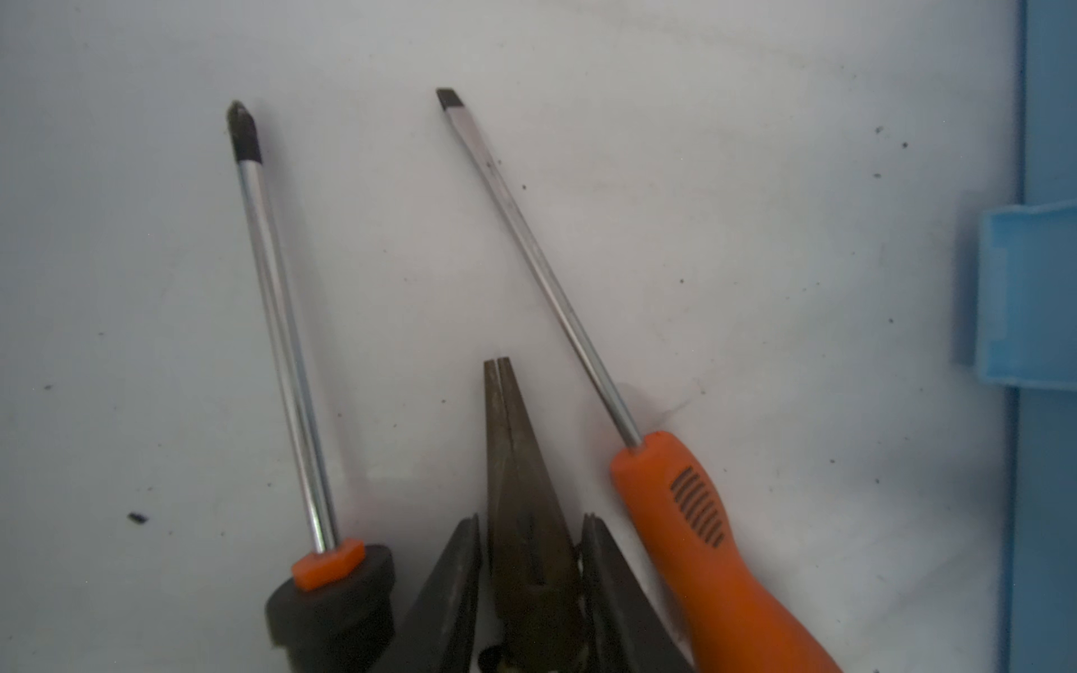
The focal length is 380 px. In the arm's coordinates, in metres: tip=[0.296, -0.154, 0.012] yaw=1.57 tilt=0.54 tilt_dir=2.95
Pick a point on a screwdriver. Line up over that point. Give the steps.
Screwdriver: pixel (746, 634)
Where the gripper would land: (530, 545)
Gap right in the image ~ 0.045 m
Gap up in the image ~ -0.013 m
Image right, in the arm's axes = (cos(yaw), sin(yaw)) = (cos(1.57), sin(1.57)) = (0.001, 1.000)
Image up, in the arm's axes = (-sin(yaw), cos(yaw)) = (-1.000, 0.001)
Move = gap right * image right + gap up * image up = 0.045 * (0.001, 1.000) + (-0.013) * (-1.000, 0.001) = (0.013, 0.045) m
Goal = tip + move = (0.296, -0.154) + (0.013, 0.045) = (0.309, -0.109) m
Length of the move = sqrt(0.013**2 + 0.045**2) = 0.047 m
Lined up before moving (within 0.02 m)? 0.047 >= 0.02, so no
